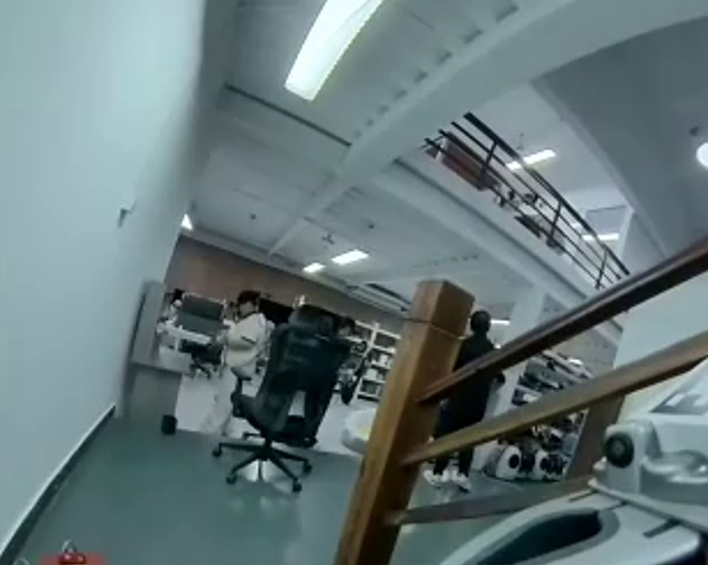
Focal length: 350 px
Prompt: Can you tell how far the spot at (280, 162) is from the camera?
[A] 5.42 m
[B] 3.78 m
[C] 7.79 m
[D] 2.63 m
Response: B

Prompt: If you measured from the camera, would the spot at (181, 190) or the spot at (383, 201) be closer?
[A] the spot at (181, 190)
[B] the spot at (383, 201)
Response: A

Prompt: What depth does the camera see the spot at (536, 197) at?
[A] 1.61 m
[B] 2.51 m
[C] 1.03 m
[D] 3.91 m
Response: D

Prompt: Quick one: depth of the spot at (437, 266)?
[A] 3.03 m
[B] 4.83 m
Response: B

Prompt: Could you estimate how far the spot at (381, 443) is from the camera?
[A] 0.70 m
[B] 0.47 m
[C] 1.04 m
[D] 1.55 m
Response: C

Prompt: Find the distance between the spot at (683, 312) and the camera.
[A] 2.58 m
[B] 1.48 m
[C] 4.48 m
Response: B

